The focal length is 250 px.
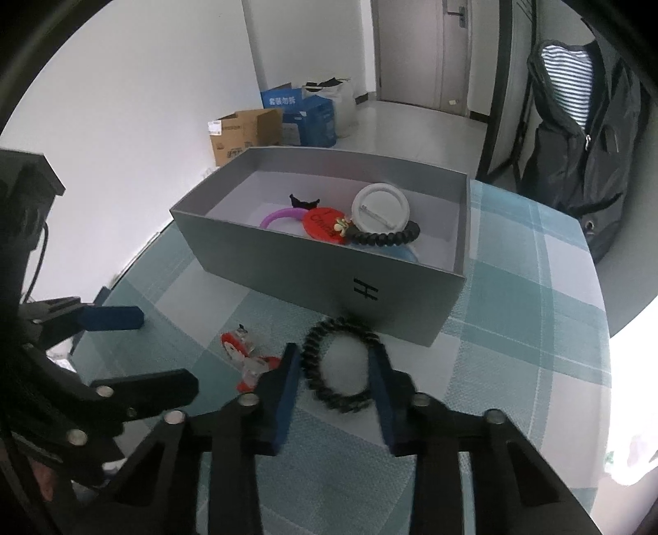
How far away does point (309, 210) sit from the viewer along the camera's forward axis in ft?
0.643

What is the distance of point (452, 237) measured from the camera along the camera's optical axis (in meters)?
0.171

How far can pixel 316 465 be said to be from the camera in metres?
0.102

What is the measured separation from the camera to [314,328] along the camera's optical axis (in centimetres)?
14.0

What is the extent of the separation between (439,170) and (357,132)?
58.61 inches

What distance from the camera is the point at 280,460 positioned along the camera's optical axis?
104mm

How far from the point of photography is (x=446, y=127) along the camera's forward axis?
143.3cm

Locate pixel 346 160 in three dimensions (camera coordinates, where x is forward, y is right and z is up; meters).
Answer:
(0.170, 0.008, 0.091)

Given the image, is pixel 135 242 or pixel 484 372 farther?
pixel 135 242

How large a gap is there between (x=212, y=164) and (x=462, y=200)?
1.110 m

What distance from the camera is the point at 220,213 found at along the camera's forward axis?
0.186m

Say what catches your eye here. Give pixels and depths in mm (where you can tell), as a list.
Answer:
- black bead bracelet [341, 323]
- white badge [381, 206]: 176 mm
- grey box [288, 264]: 127 mm

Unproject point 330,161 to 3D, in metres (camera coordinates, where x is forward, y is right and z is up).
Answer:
(0.176, -0.004, 0.093)

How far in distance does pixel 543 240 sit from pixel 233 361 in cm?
27.9

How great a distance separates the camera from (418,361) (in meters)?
0.132

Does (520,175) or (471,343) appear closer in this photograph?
(471,343)

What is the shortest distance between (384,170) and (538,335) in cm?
15.9

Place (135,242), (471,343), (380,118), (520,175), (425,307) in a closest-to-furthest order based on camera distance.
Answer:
1. (425,307)
2. (471,343)
3. (135,242)
4. (520,175)
5. (380,118)
